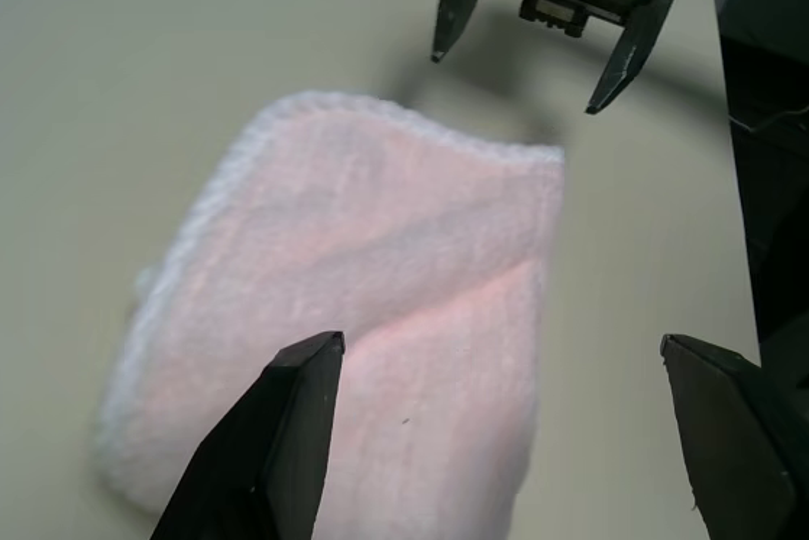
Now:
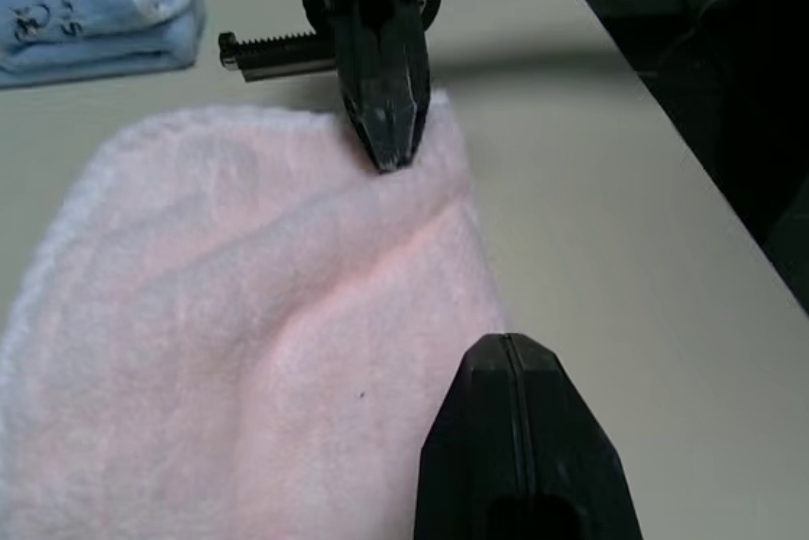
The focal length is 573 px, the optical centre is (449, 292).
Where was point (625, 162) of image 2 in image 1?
[689, 260]
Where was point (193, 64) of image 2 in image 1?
out of view
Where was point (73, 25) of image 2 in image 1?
out of view
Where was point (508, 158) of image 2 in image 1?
[590, 212]
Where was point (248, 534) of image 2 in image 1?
hidden
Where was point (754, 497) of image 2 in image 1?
out of view
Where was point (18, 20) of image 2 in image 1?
out of view
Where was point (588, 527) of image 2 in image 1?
on the gripper
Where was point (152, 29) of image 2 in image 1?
out of view
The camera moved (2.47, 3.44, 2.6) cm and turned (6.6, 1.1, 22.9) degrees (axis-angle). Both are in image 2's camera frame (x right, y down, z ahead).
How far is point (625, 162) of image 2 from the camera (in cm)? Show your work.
Same point in image 1: (689, 260)
Lens distortion: small
Without the rotation = (689, 260) rotated by (-6.6, -1.1, -22.9) degrees = (656, 237)
Shift in y = 237 - 162 = 75 px
Pixels from centre = 237 - 292 = -55 px
Depth = (focal length * move down - pixels from centre * move ahead) / shift = (573 * 3.44 - (-55) * 2.6) / 75 = (1971.12 - (-143)) / 75 = 2114.12 / 75 = 28.2 cm
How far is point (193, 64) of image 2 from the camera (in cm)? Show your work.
Same point in image 1: out of view, so can't triangulate
Depth by eye ~ 39.0 cm
